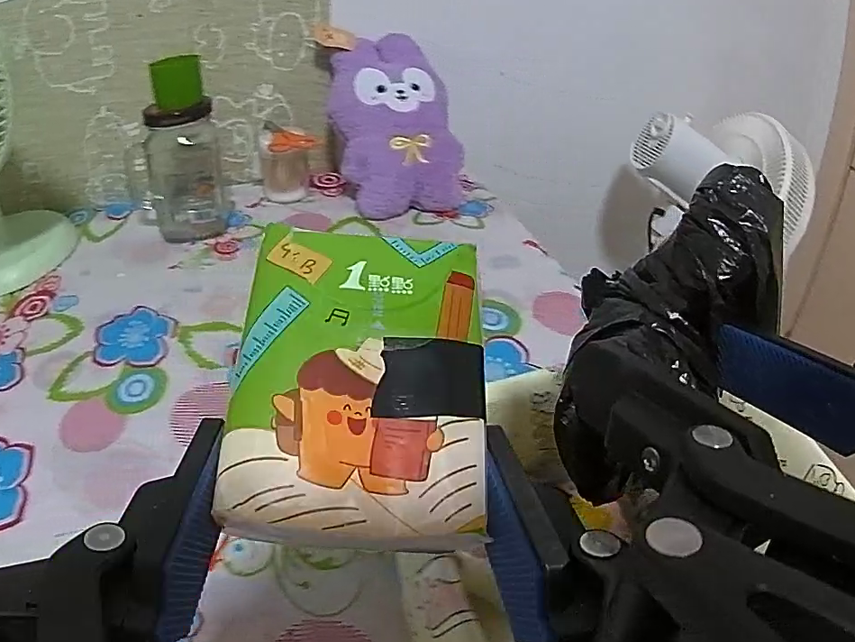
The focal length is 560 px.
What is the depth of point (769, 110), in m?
0.80
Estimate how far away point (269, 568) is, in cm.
26.9
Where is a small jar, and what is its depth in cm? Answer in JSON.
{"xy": [286, 165], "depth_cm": 60.8}
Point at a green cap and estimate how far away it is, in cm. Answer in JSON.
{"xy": [177, 83], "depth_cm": 48.8}
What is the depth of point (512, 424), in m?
0.25
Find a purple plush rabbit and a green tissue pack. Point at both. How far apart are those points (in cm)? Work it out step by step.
Purple plush rabbit: pixel (398, 133), depth ≈ 56.8 cm
Green tissue pack: pixel (362, 381), depth ≈ 10.8 cm
Offset across the image ≈ 18.9 cm
Depth offset = 56.8 - 10.8 = 46.0 cm
Distance = √(offset across the image² + depth offset²) = √(18.9² + 46.0²) = 49.7 cm
